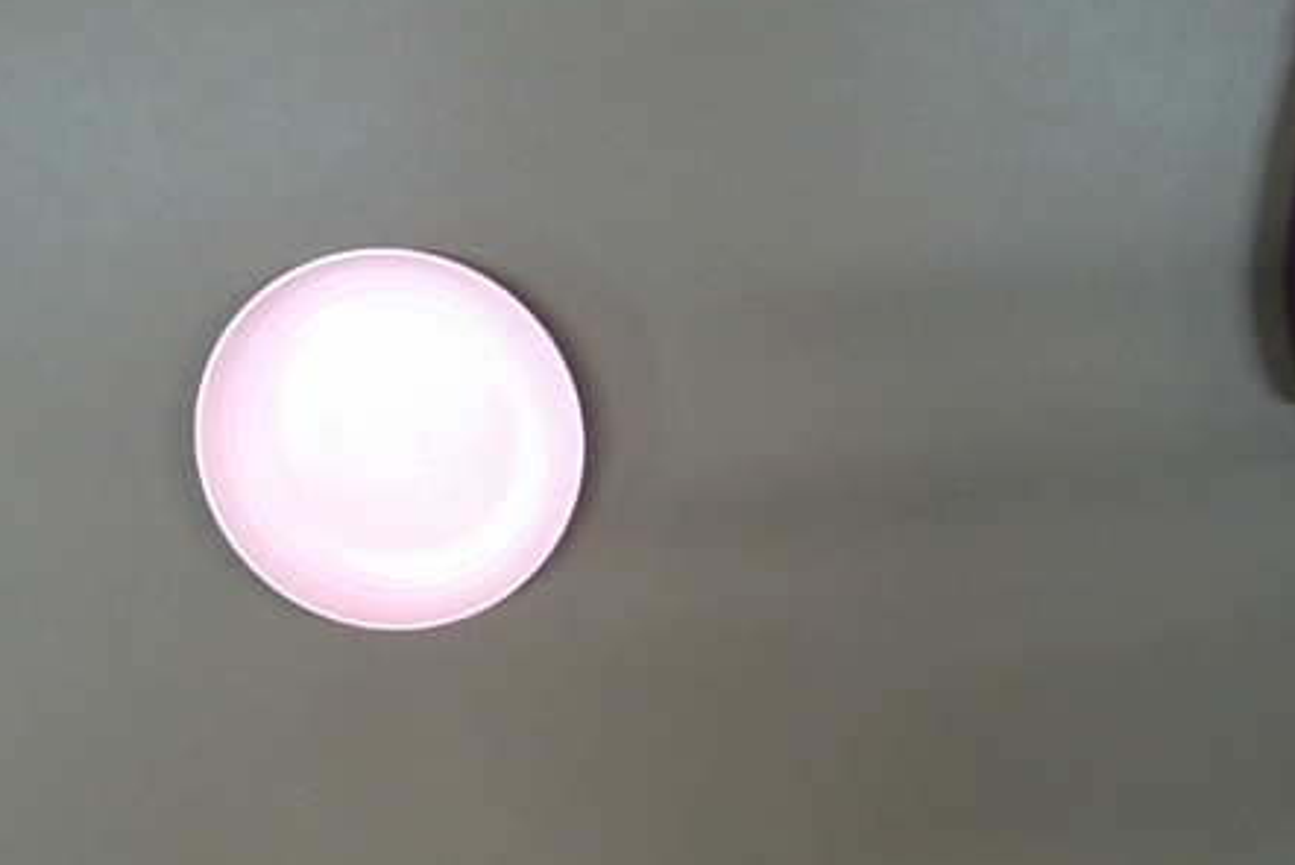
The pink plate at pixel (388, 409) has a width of 20 centimeters.
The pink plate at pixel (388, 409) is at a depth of 59 centimeters.
